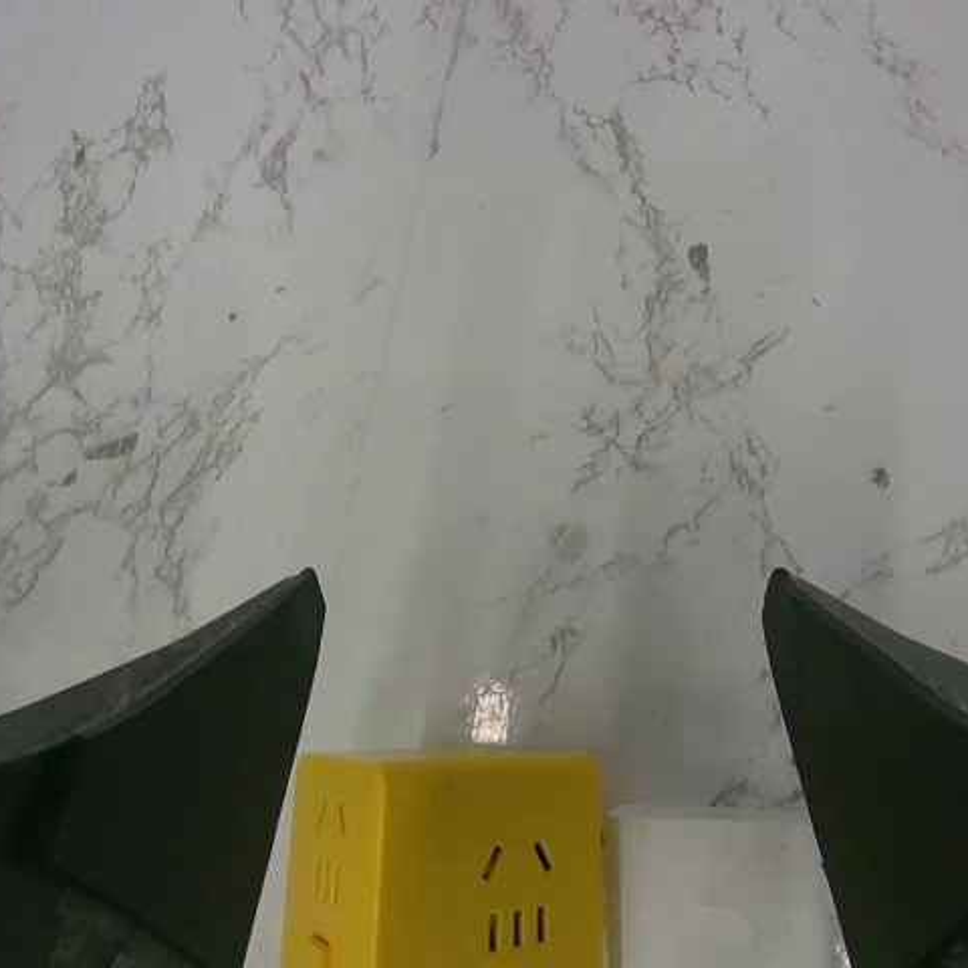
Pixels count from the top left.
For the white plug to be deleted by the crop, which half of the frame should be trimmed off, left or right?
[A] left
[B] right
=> [B]
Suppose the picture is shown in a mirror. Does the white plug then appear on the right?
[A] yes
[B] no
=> [B]
